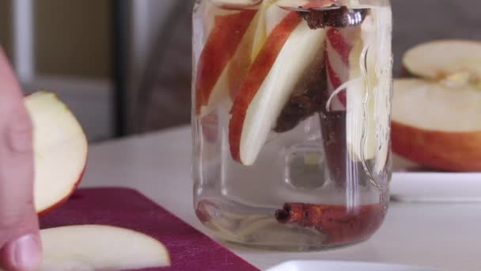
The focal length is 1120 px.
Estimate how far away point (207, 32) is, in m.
0.53
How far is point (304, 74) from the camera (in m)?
0.50
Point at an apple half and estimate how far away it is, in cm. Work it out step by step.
Position in the image: (55, 150)
Opposite edges: (51, 93), (58, 205)
Size in the image = √((58 − 51)² + (205 − 93)²) = 112 px
True size ≈ 5.4 cm
Distance from the camera = focal length × true size / size in the image = 1120 × 5.4 / 112 = 54.0 cm
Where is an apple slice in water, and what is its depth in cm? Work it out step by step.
Position in the image: (369, 92)
Opposite edges: (376, 8), (376, 169)
Size in the image = 169 − 8 = 161 px
True size ≈ 7.5 cm
Distance from the camera = focal length × true size / size in the image = 1120 × 7.5 / 161 = 52.2 cm
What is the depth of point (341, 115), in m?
0.51
